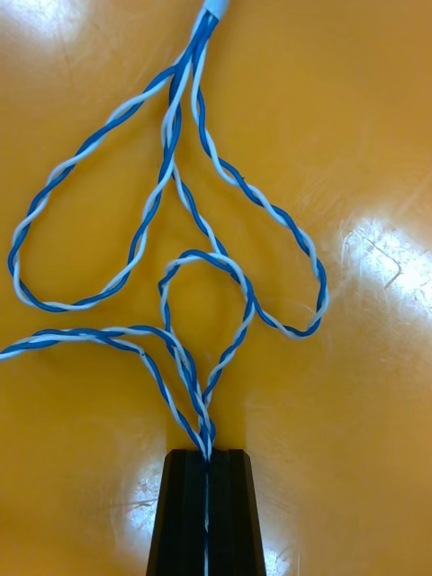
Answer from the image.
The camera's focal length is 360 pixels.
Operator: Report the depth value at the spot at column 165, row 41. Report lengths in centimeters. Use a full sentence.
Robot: Measured from the camera, the spot at column 165, row 41 is 7.4 cm away.
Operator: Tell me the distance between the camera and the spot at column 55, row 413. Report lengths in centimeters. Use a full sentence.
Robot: The depth at the spot at column 55, row 413 is 9.5 cm.
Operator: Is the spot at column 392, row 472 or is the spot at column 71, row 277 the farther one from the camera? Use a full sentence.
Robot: Comparing the spot at column 71, row 277 and the spot at column 392, row 472, the more distant object is the spot at column 392, row 472.
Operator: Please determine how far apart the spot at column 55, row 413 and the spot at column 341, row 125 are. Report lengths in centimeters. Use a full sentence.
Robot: The straight-line distance between the spot at column 55, row 413 and the spot at column 341, row 125 is 10.2 cm.
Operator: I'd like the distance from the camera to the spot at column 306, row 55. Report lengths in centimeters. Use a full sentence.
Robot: The depth at the spot at column 306, row 55 is 7.6 cm.
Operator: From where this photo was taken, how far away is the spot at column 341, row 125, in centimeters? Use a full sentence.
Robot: Seen from the camera, the spot at column 341, row 125 lies at a depth of 8.0 cm.
